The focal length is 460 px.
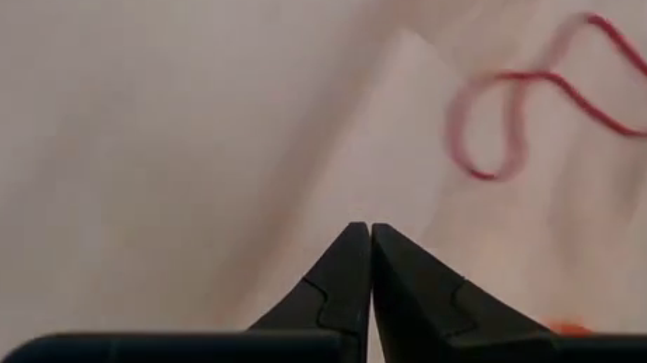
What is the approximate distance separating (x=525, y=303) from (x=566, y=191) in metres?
0.050

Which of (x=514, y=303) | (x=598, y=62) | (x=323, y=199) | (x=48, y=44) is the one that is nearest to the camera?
(x=48, y=44)

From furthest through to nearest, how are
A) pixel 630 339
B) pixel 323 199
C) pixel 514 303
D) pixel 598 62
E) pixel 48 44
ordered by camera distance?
pixel 598 62 > pixel 514 303 > pixel 323 199 > pixel 48 44 > pixel 630 339

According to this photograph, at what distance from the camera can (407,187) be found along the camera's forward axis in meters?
0.162

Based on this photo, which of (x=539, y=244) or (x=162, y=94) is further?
(x=539, y=244)

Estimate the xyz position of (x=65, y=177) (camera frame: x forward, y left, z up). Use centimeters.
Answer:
(12.5, 7.1, 0.1)

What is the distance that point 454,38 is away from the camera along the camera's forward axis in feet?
0.559

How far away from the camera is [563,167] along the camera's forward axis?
0.617 feet

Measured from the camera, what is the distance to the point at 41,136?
0.403 ft

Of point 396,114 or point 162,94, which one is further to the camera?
point 396,114

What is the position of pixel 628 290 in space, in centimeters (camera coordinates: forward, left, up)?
(19.9, -13.5, -4.8)

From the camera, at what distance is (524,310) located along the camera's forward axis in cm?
17.8

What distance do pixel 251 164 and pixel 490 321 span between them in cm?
9.6

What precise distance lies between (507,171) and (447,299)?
124mm

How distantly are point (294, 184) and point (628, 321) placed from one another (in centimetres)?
16.4

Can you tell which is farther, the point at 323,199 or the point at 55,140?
the point at 323,199

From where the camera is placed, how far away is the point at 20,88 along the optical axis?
121 mm

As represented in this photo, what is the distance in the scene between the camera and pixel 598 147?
0.196 meters

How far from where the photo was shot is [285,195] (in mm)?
146

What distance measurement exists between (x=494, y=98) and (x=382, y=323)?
0.120 meters

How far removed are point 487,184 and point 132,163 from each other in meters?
0.126

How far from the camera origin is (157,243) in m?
0.133

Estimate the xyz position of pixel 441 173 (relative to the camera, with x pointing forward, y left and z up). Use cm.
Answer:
(16.7, -4.3, 0.3)
